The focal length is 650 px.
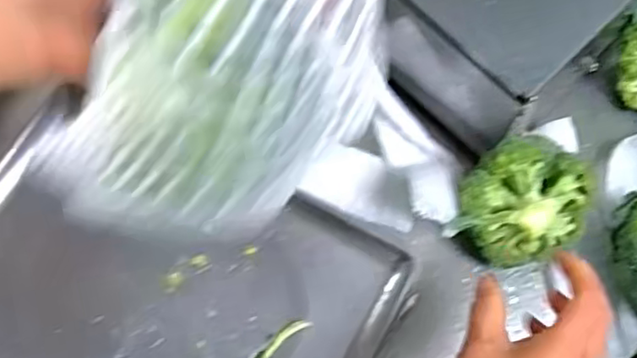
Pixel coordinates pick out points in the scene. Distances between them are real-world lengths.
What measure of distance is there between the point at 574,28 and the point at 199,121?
0.347 m

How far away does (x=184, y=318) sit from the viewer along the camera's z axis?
1.657ft

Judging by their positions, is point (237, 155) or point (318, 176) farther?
point (318, 176)

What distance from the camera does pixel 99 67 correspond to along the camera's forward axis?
294 mm

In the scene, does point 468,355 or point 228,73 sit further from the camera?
point 468,355

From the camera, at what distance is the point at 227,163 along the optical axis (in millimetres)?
268

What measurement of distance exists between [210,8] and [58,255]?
32.4 cm

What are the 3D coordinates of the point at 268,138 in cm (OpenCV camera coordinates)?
(-2.0, -1.6, 26.8)

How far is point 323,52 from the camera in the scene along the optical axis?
0.274 meters

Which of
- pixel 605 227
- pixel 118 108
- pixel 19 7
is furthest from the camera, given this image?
pixel 605 227

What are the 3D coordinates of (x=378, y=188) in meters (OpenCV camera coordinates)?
(0.059, 0.009, 0.626)

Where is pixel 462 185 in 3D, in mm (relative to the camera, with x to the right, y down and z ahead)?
(128, 6, 561)

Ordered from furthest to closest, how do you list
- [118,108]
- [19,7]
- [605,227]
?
[605,227] → [19,7] → [118,108]

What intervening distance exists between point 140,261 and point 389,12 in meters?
0.287

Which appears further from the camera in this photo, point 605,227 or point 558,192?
point 605,227

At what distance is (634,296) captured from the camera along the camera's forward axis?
0.521 metres

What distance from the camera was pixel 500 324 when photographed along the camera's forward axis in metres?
0.361

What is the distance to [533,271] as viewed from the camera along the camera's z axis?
23.57 inches

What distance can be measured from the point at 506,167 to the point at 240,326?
25.1 cm

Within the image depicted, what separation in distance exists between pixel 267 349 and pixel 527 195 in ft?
0.808

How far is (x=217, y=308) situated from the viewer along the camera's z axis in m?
0.506

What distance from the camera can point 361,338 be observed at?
0.488m

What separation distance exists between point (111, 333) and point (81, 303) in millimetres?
32
